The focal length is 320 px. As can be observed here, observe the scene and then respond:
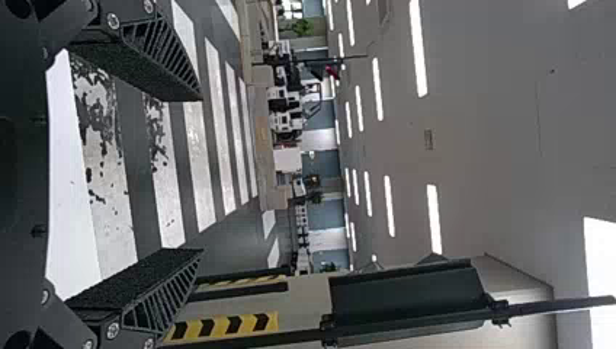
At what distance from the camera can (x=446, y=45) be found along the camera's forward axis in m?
3.291

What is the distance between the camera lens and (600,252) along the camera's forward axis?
173.4cm

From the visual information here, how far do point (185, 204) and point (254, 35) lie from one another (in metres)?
5.973

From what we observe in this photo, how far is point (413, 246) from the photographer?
16.984ft

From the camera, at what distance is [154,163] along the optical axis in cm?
231.5

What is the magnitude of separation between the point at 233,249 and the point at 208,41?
2705 mm

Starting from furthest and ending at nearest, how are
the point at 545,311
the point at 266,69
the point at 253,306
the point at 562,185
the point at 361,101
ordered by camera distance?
the point at 361,101 > the point at 266,69 > the point at 253,306 > the point at 562,185 > the point at 545,311

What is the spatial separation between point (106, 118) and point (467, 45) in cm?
294.4

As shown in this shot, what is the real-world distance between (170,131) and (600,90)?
287.3 centimetres

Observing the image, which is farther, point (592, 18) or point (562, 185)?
point (562, 185)

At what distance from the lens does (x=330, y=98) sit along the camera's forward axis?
42.192 ft

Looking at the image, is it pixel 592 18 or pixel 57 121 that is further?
pixel 592 18

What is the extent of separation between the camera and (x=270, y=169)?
24.469 ft

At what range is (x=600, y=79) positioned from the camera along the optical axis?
162.5cm

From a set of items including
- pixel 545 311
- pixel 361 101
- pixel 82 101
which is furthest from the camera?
pixel 361 101

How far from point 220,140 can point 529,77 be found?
3330mm

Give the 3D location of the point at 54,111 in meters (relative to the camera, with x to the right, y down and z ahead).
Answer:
(-0.406, -0.097, 0.492)

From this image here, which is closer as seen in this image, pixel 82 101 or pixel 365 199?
pixel 82 101

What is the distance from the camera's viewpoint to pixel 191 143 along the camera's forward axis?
3.079m

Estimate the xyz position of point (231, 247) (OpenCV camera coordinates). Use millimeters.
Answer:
(-1057, 973, 4101)

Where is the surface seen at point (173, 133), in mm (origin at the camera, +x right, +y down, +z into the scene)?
(-1194, -344, 2696)

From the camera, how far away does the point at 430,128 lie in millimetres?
3939

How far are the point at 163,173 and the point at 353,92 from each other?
7404 millimetres
